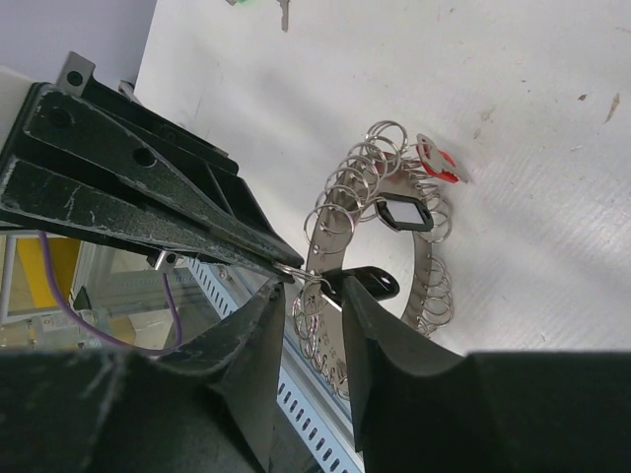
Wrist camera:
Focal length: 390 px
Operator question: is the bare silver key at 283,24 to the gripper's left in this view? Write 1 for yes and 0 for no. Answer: 1
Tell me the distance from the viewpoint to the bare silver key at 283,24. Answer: around 386 millimetres
